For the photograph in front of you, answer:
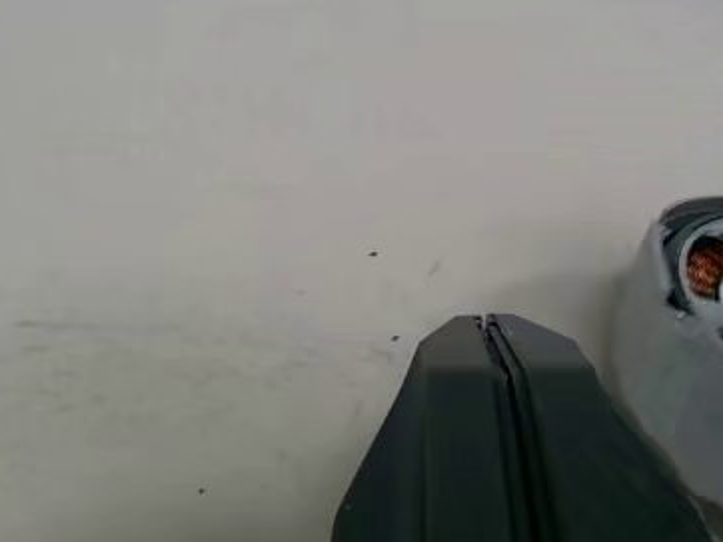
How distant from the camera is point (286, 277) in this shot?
176 mm

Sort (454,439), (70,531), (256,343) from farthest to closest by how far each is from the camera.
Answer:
1. (256,343)
2. (70,531)
3. (454,439)

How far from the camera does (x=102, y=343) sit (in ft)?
0.501

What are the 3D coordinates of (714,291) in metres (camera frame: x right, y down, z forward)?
(0.067, 0.004, 0.146)

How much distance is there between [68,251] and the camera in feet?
0.572

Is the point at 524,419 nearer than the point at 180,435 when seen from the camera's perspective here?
Yes

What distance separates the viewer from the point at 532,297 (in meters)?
0.183

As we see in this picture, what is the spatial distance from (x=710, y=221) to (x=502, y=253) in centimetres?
5.1

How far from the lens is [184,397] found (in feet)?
0.472

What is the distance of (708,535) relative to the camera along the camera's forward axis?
2.37 inches

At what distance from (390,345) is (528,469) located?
98 millimetres

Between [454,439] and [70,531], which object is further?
[70,531]

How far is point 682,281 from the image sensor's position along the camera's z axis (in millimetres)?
144

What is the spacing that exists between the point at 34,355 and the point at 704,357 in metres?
0.119

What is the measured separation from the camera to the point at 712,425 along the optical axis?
0.129 m

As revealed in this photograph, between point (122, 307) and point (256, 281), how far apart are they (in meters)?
0.028

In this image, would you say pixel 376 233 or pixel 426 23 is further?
pixel 426 23

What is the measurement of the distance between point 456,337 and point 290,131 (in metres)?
0.156

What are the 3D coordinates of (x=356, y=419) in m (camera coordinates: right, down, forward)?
(-0.001, 0.027, 0.144)

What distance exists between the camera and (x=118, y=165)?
0.206 m

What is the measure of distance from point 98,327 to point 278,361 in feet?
0.116

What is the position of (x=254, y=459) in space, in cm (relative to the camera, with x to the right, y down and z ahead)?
(-1.8, 3.2, 13.4)

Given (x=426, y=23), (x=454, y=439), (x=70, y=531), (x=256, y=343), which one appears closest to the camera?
(x=454, y=439)
